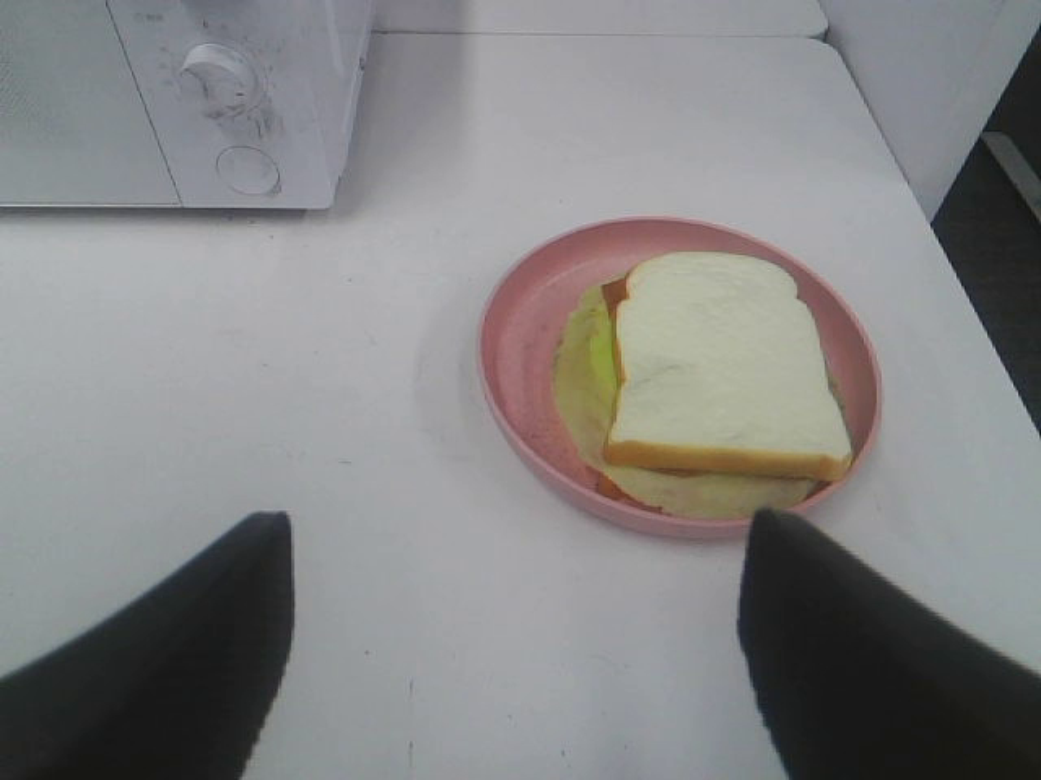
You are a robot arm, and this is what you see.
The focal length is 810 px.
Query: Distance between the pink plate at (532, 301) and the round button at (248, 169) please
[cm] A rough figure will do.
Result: 19 cm.
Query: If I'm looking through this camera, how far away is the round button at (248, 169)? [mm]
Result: 487 mm.
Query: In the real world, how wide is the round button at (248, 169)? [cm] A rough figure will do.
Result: 4 cm.
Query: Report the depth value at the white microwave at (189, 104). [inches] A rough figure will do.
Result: 17 in.
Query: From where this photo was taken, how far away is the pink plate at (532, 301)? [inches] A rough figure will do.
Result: 18 in.
